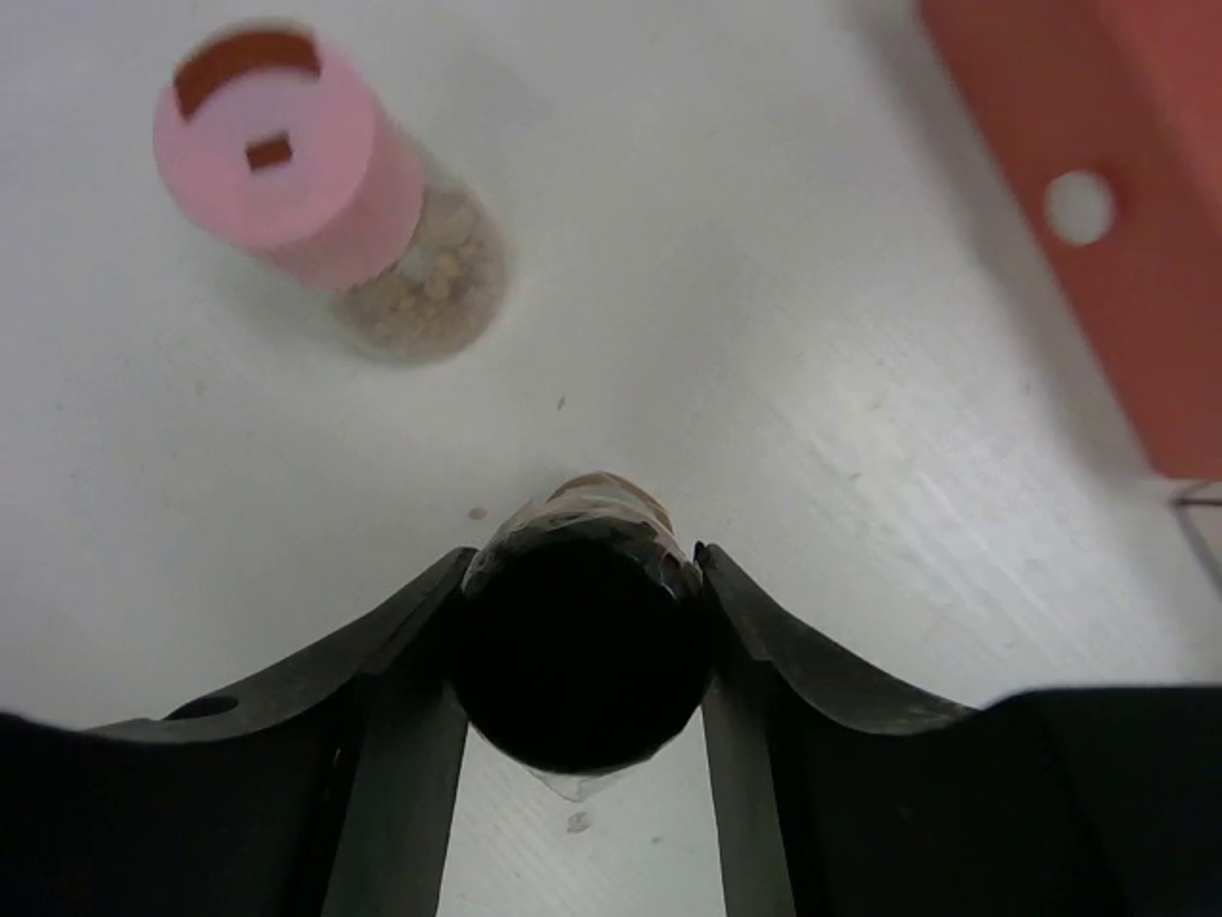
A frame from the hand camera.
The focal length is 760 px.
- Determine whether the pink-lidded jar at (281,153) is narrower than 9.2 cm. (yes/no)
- yes
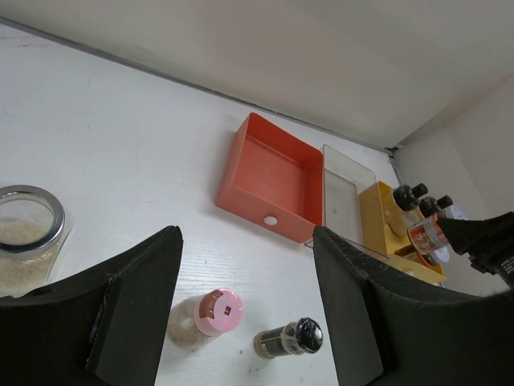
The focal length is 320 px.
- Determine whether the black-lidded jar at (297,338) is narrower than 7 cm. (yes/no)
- yes
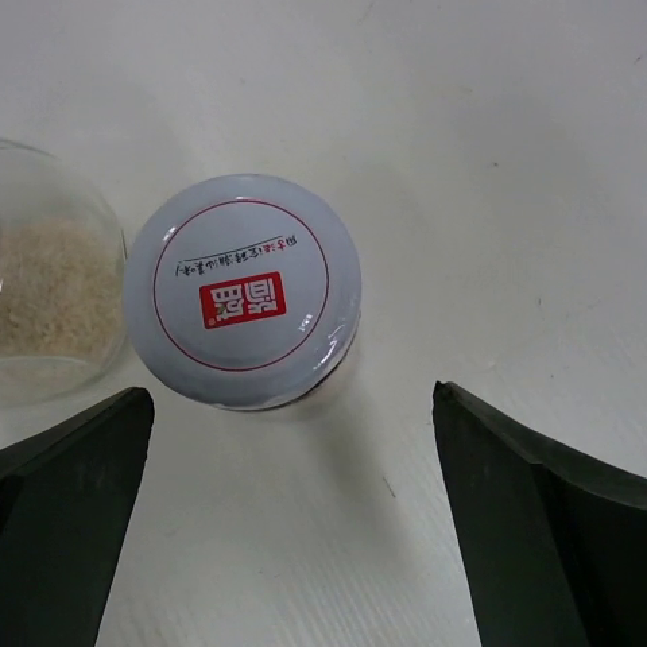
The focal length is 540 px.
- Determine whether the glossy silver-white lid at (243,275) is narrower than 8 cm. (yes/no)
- yes
